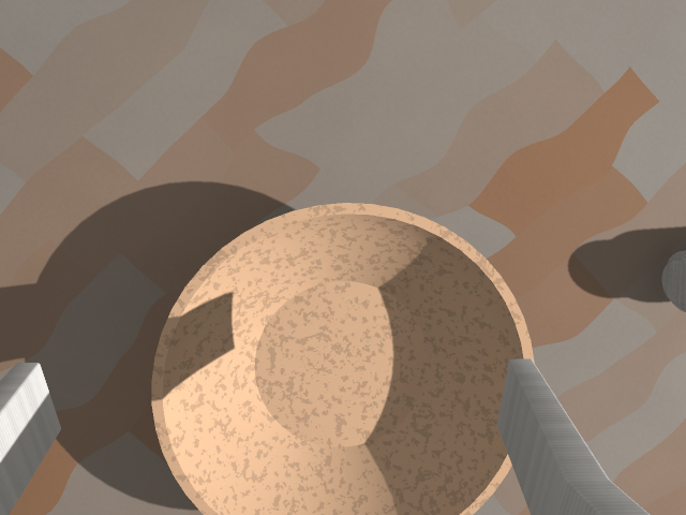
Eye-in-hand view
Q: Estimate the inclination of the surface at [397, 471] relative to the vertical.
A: ~49°
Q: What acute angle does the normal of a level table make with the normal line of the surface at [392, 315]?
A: ~0°
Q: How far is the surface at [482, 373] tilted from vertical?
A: ~47°
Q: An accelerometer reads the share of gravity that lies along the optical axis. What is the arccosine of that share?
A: ~11°
